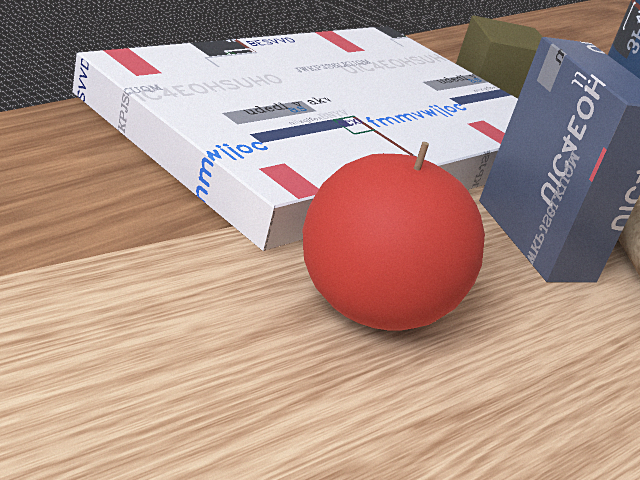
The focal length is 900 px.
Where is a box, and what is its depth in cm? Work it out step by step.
Position in the image: (568, 161)
Opposite edges: (533, 265), (612, 59)
Size in the image = √((612 - 533)² + (265 - 59)²) = 221 px
True size ≈ 9.6 cm
Depth = focal length × true size / size in the image = 900 × 9.6 / 221 = 39.1 cm
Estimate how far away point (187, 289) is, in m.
0.33
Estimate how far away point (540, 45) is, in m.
0.40
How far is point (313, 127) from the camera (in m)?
0.42
